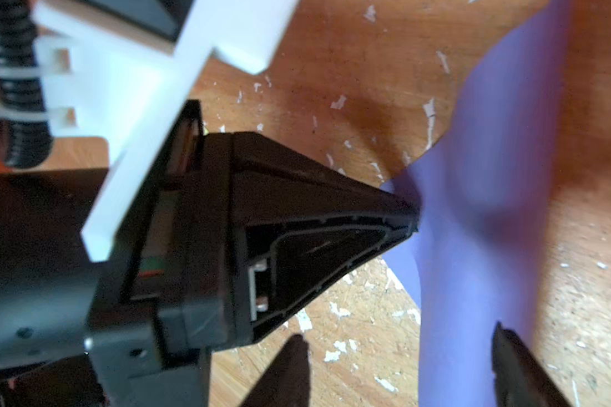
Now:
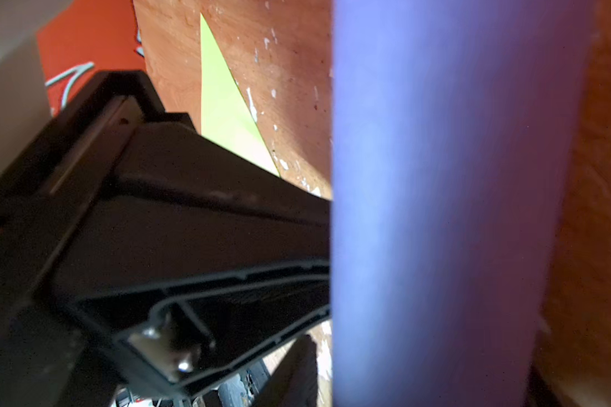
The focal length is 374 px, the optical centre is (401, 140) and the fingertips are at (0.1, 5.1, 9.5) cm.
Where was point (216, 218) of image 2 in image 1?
[306, 188]
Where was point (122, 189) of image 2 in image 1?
[245, 166]
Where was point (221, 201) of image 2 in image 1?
[303, 177]
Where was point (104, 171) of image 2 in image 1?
[227, 156]
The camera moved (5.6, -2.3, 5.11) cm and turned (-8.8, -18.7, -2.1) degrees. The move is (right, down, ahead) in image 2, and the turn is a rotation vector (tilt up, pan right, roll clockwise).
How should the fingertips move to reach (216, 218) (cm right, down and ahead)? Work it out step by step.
In image 1: (306, 188)
Lens distortion: small
Corrected for the turn = (306, 188) rotated by (8.8, 18.7, 2.1) degrees = (430, 128)
Shift in x = 430 - 216 = 214 px
Pixels from centre = 430 - 401 = 29 px
Depth = (focal length * move right - pixels from centre * move ahead) / shift = (374 * 5.6 - 29 * 5.11) / 214 = (2094.4 - 148.19) / 214 = 1946.21 / 214 = 9.1 cm
Right of the camera = (x - centre x) * depth / focal length = (216 - 401) * 9.1 / 374 = -4.5 cm
Down from the camera = (y - centre y) * depth / focal length = (218 - 140) * 9.1 / 374 = 1.9 cm
Offset = (right, down, depth) - fingertips = (-4.5, 1.9, 9.1) - (0.1, 5.1, 9.5) = (-4.6, -3.2, -0.4) cm
Is that point where the fingertips would close? no
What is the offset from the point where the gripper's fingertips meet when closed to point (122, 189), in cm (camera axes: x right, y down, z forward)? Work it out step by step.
In image 1: (245, 166)
Lens distortion: small
Corrected for the turn = (245, 166) rotated by (8.8, 18.7, 2.1) degrees = (375, 105)
Shift in x = 375 - 122 = 253 px
Pixels from centre = 375 - 401 = -26 px
Depth = (focal length * move right - pixels from centre * move ahead) / shift = (374 * 5.6 - (-26) * 5.11) / 253 = (2094.4 - (-132.86)) / 253 = 2227.26 / 253 = 8.8 cm
Right of the camera = (x - centre x) * depth / focal length = (122 - 401) * 8.8 / 374 = -6.6 cm
Down from the camera = (y - centre y) * depth / focal length = (189 - 140) * 8.8 / 374 = 1.2 cm
Offset = (right, down, depth) - fingertips = (-6.6, 1.2, 8.8) - (0.1, 5.1, 9.5) = (-6.7, -3.9, -0.7) cm
Is that point where the fingertips would close? no
